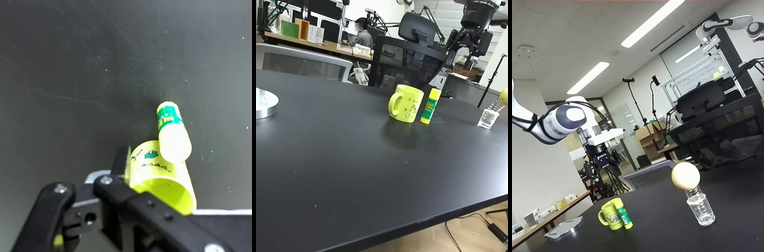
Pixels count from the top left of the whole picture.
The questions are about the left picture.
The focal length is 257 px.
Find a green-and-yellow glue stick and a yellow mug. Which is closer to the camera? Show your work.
Green-and-yellow glue stick: pixel (173, 134), depth ≈ 25.2 cm
Yellow mug: pixel (153, 164), depth ≈ 29.5 cm
Depths: 25.2 < 29.5
Answer: green-and-yellow glue stick
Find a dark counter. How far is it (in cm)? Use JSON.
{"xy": [243, 87], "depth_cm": 33.7}
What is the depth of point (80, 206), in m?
0.110
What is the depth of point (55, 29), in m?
0.309
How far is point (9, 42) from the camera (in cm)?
31.4
